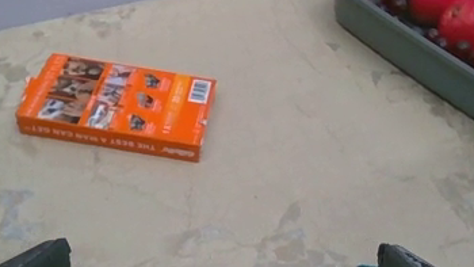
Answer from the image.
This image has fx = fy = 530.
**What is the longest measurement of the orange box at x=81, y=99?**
177mm

